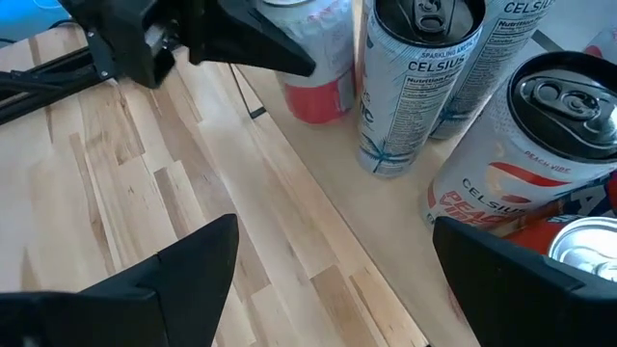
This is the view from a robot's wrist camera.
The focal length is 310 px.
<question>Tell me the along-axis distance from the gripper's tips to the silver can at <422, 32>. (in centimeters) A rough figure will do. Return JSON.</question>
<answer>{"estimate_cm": 7}</answer>
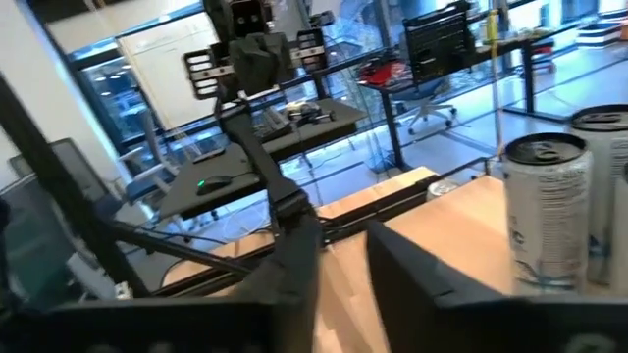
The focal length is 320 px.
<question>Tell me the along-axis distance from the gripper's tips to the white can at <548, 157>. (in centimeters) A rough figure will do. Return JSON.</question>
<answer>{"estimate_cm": 13}</answer>
